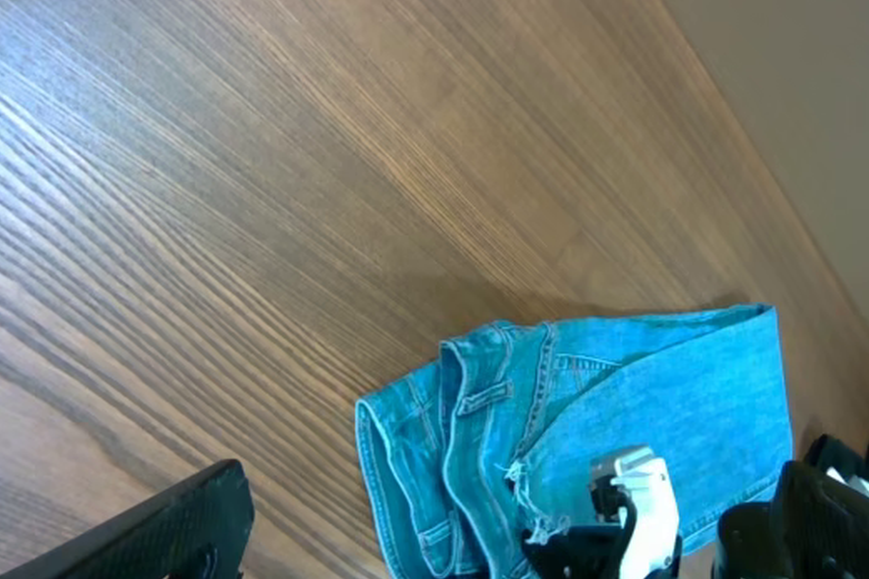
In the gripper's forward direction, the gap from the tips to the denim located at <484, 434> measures 25.5 centimetres.
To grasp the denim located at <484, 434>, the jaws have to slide left.
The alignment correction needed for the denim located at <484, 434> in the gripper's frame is 2.4 centimetres to the left and 20.5 centimetres down.
